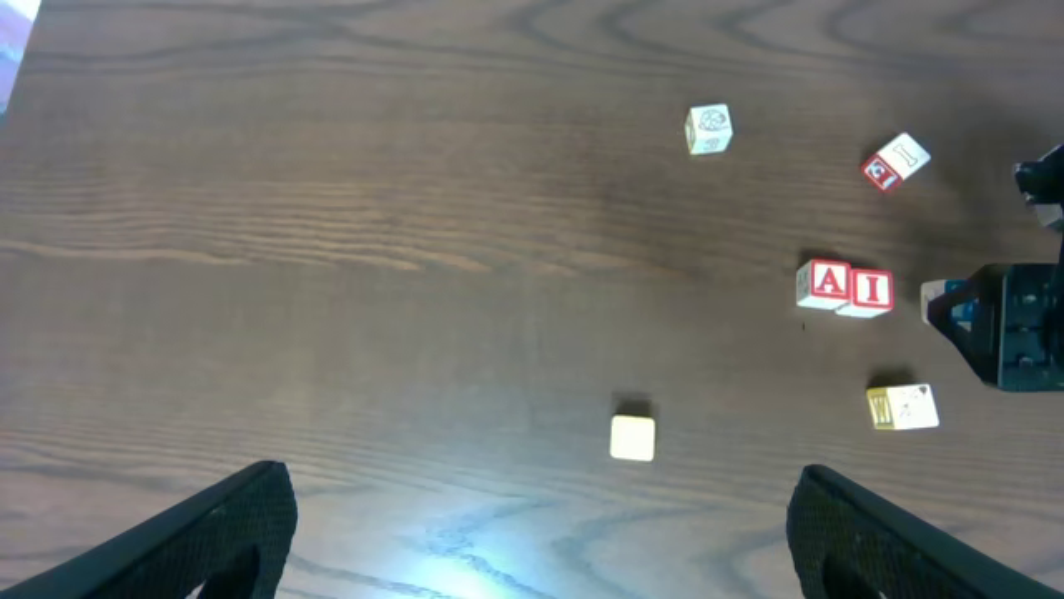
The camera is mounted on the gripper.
If a scanner moves across this frame left to right, which of the pale block near 634,430 or the red-and-white block near 903,157 gets scanned earlier? -> The pale block
If the pale block near 634,430 were pushed directly away from the red-and-white block near 903,157, would it move to the right or left in the image? -> Left
With a dark bar growing down from the image's top, would the pale block near 634,430 stay uncovered longer than the red-and-white block near 903,157? -> Yes
